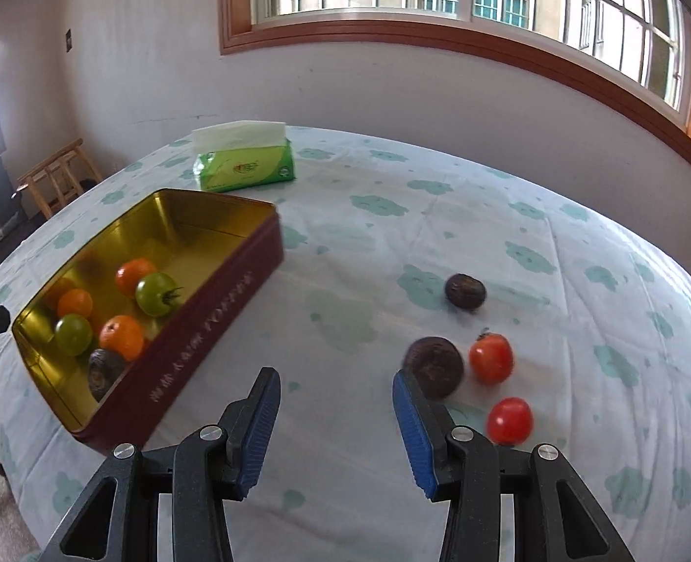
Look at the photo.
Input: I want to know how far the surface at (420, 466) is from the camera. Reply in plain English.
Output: 72 millimetres from the camera.
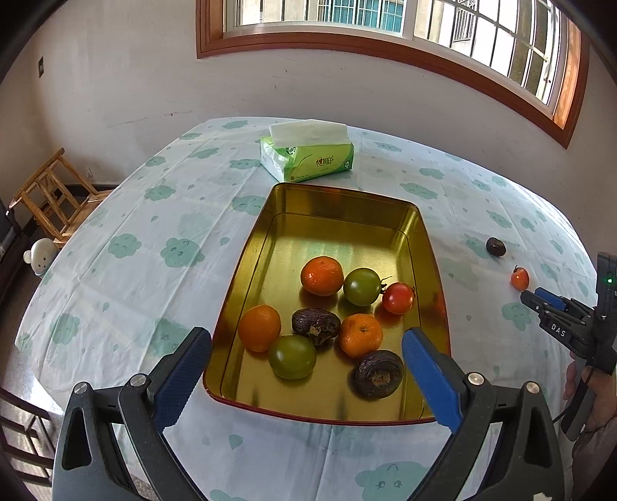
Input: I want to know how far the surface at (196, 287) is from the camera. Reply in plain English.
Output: 233 millimetres from the camera.
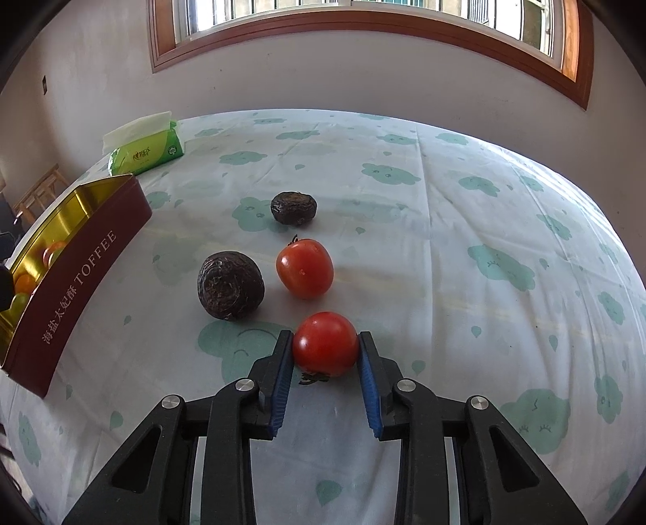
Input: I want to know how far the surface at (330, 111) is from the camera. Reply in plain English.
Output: 438 millimetres from the camera.
